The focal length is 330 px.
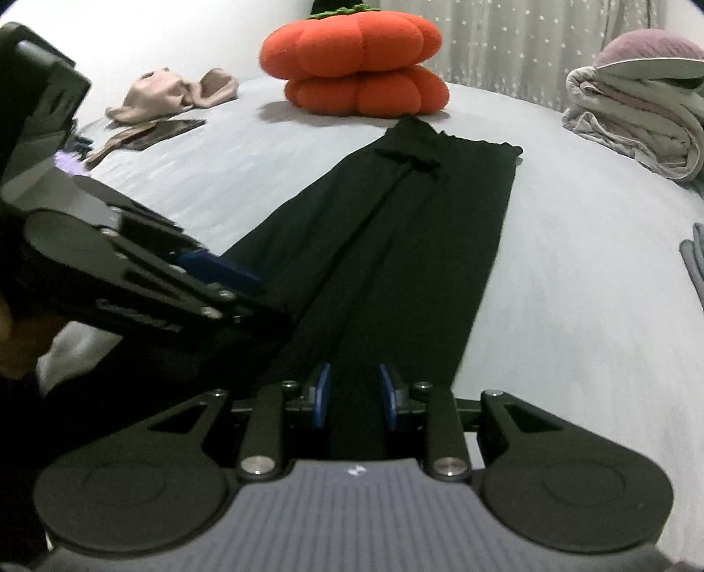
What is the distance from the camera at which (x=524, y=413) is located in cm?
7.6

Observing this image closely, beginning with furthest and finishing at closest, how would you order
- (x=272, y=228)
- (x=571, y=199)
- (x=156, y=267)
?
(x=571, y=199) → (x=272, y=228) → (x=156, y=267)

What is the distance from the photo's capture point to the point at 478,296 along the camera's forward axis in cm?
20.7

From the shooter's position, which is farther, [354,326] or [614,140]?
[614,140]

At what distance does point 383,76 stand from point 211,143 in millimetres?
360

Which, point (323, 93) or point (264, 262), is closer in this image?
point (264, 262)

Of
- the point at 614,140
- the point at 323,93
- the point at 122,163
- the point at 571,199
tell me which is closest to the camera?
the point at 571,199

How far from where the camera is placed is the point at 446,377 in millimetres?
162

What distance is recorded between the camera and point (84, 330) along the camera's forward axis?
7.19 inches

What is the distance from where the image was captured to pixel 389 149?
1.346ft

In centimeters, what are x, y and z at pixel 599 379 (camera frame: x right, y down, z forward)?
(15.7, 5.5, 15.8)

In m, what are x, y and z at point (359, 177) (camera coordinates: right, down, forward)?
(0.006, -0.128, 0.344)

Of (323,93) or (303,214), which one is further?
(323,93)

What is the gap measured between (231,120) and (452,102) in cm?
64.4

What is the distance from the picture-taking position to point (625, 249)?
0.273m

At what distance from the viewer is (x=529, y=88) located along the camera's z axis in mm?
1739

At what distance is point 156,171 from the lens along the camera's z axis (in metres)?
0.411

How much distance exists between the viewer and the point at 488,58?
5.767ft

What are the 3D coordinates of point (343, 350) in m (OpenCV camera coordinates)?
(-0.005, 0.031, 0.175)

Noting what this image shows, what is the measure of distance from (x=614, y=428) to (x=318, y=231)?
25.9 cm

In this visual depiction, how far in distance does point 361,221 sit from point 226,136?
0.416 metres

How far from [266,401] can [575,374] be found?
0.595 feet

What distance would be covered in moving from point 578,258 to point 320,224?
9.60 inches
